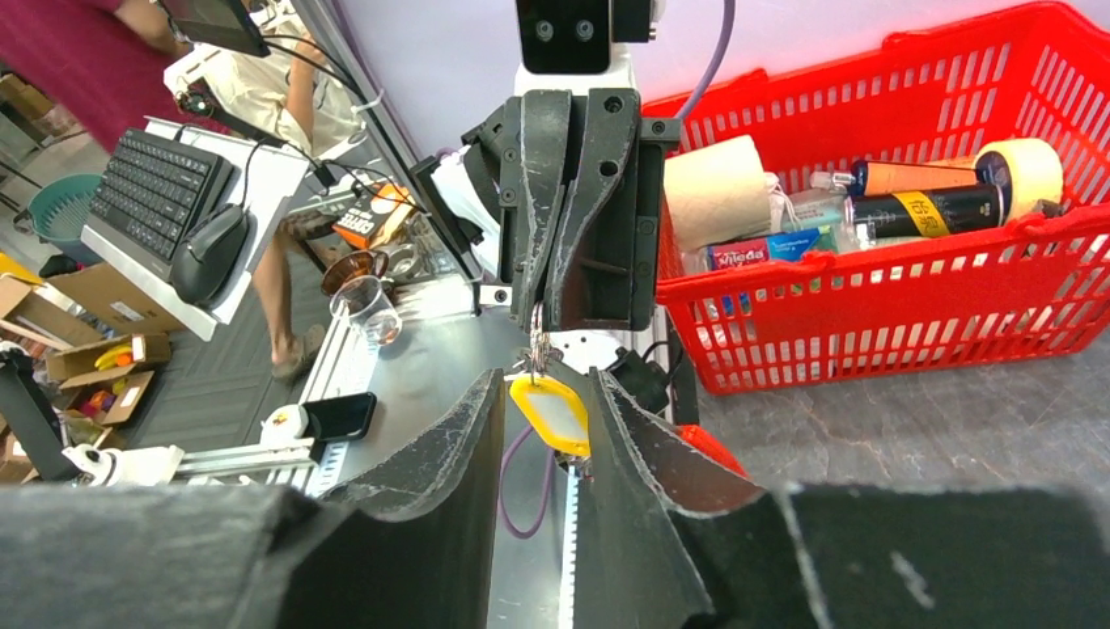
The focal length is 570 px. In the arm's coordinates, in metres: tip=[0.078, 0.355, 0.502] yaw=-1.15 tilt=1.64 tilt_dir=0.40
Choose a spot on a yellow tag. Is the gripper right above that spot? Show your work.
Yellow tag: at (551, 413)
Spot straight below the gripper: (558, 407)
Error right in the picture ≈ -0.002 m
Error up in the picture ≈ 0.000 m
Picture right, in the arm's axes = (cos(yaw), sin(yaw)) = (cos(-1.15), sin(-1.15)) = (0.408, -0.913)
Picture up, in the arm's axes = (-sin(yaw), cos(yaw)) = (0.913, 0.408)
Move = error right × picture right + error up × picture up = -0.002 × (0.408, -0.913) + 0.000 × (0.913, 0.408) = (-0.001, 0.002) m
Goal = tip + move = (0.078, 0.355) + (-0.001, 0.002) = (0.077, 0.357) m
Length of the move = √((-0.001)² + 0.002²) = 0.002 m
Lined up (within 0.02 m)? 0.002 < 0.02, so yes
